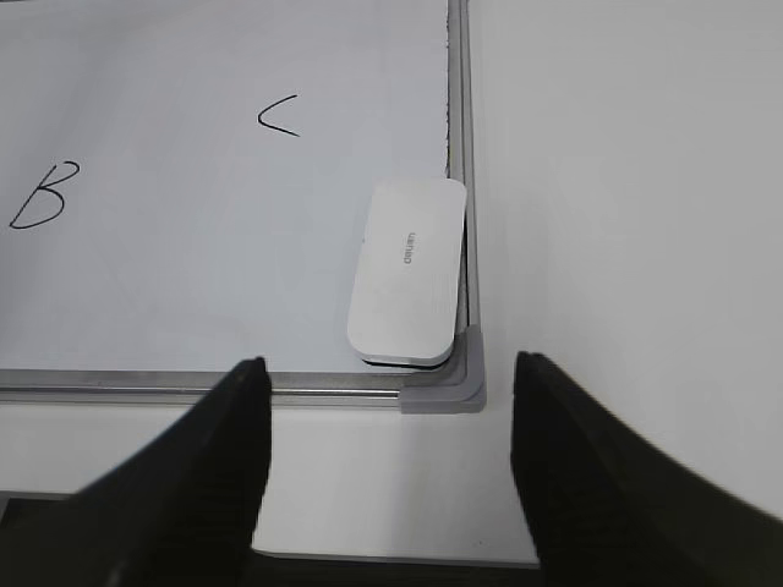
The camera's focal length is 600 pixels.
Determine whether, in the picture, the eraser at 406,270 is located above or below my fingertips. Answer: Above.
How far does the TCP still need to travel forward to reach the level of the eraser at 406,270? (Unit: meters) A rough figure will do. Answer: 0.21 meters.
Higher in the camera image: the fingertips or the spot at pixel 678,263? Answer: The spot at pixel 678,263.
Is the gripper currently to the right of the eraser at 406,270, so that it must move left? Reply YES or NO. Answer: NO.
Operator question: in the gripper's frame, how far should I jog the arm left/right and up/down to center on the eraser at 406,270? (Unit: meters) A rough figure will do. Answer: Right: 0.01 meters / down: 0.07 meters.
